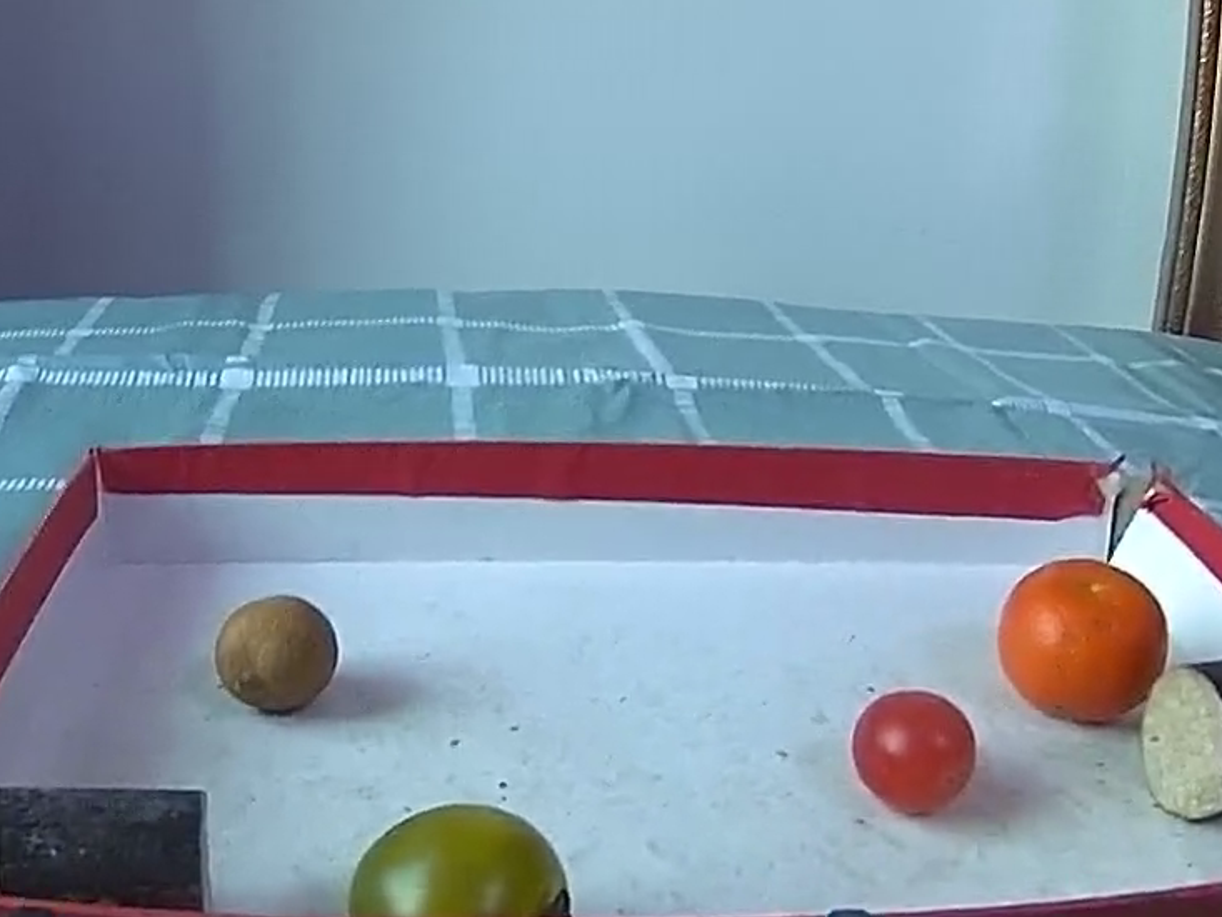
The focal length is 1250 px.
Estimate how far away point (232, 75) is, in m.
1.122
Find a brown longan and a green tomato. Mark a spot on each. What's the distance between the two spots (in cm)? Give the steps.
Brown longan: pixel (277, 656), depth ≈ 26.5 cm
Green tomato: pixel (455, 864), depth ≈ 18.8 cm
Gap across the image ≈ 4.8 cm
Depth gap = 26.5 - 18.8 = 7.7 cm
Total distance = sqrt(gap across the image^2 + depth gap^2) = sqrt(4.8^2 + 7.7^2) = 9.1 cm
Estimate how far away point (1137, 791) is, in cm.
25.6
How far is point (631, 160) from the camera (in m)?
1.087
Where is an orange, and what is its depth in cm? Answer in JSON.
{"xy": [1081, 639], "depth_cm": 26.8}
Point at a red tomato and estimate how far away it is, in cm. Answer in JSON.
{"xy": [914, 752], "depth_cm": 24.1}
